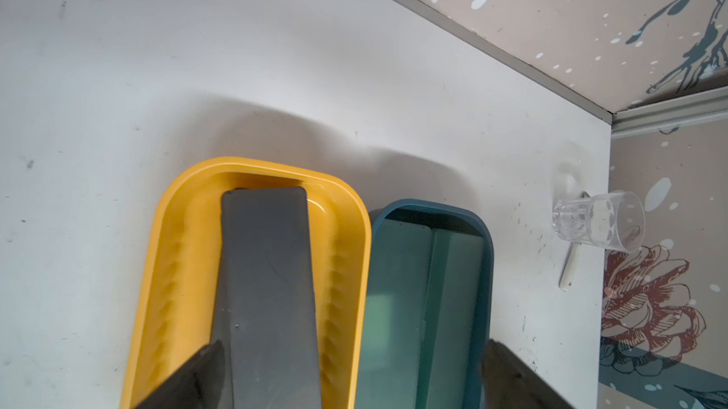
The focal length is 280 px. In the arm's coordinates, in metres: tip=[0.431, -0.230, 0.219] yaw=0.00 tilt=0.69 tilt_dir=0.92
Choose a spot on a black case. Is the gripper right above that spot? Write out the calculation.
Black case: pixel (269, 298)
Spot straight below the gripper: (271, 274)
Offset right in the image: about -0.001 m
Offset up in the image: about -0.017 m
Image right, in the arm's axes = (cos(yaw), sin(yaw)) = (cos(0.00), sin(0.00)) = (1.000, 0.000)
Image up, in the arm's axes = (-sin(yaw), cos(yaw)) = (0.000, 1.000)
Move = offset right * image right + offset up * image up = -0.001 * (1.000, 0.000) + (-0.017) * (0.000, 1.000) = (-0.001, -0.017) m
New position = tip + move = (0.431, -0.230) + (-0.001, -0.017) = (0.430, -0.247) m
Length of the move = sqrt((-0.001)^2 + (-0.017)^2) = 0.017 m
Lined up (within 0.02 m)? 0.017 < 0.02, so yes
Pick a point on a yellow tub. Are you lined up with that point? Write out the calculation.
Yellow tub: pixel (164, 254)
Spot straight below the gripper: (271, 274)
Offset right in the image: about -0.073 m
Offset up in the image: about 0.017 m
Image right, in the arm's axes = (cos(yaw), sin(yaw)) = (cos(0.00), sin(0.00)) = (1.000, 0.000)
Image up, in the arm's axes = (-sin(yaw), cos(yaw)) = (0.000, 1.000)
Move = offset right * image right + offset up * image up = -0.073 * (1.000, 0.000) + 0.017 * (0.000, 1.000) = (-0.073, 0.017) m
New position = tip + move = (0.431, -0.230) + (-0.073, 0.017) = (0.358, -0.213) m
Length of the move = sqrt((-0.073)^2 + 0.017^2) = 0.075 m
Lined up (within 0.02 m)? 0.075 >= 0.02, so no
